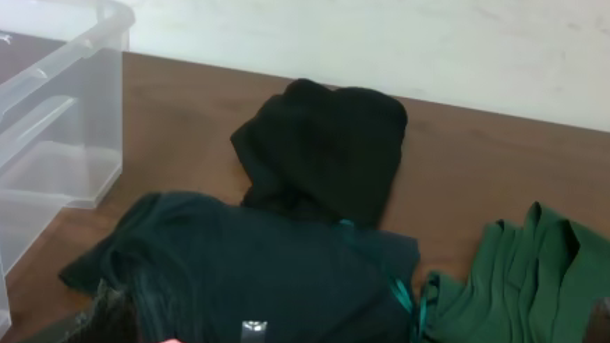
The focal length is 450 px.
> To push the green garment at <509, 319> aside, should the gripper travel along the right or left part of the frame?
right
> The green garment at <509, 319> gets reached by a sideways scan starting at the image centre if the scan goes which way, left or right?
right
